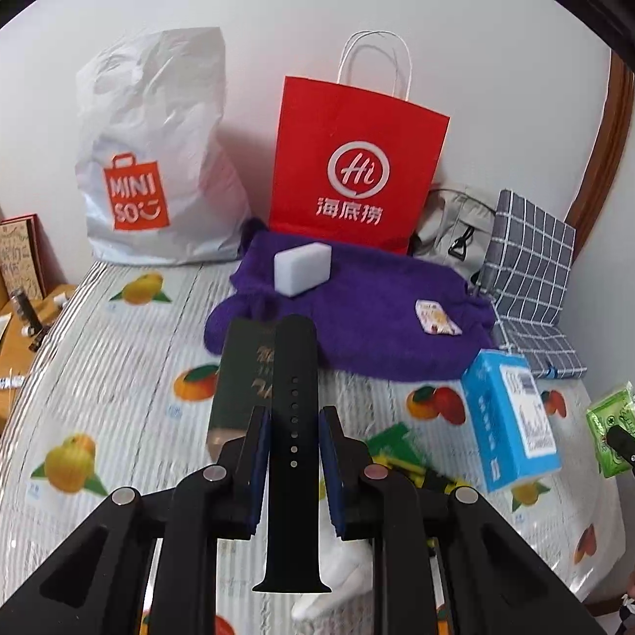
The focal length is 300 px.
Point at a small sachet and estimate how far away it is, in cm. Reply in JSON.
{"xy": [436, 318], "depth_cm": 39.7}
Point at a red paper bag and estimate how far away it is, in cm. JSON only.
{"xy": [357, 161], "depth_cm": 34.4}
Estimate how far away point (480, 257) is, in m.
0.425
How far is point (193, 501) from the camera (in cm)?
6.3
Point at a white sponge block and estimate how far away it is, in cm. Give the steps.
Position in the image: (302, 269)
Edge pixels: (297, 246), (308, 289)
Apparent size = √((308 − 297)² + (289 − 246)²) = 44 px
Real size ≈ 5.7 cm
Distance from the camera = focal length × real size ÷ apparent size = 300 × 5.7 ÷ 44 = 38.9 cm
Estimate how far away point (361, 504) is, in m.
0.067
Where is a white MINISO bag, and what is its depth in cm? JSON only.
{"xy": [151, 161], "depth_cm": 25.6}
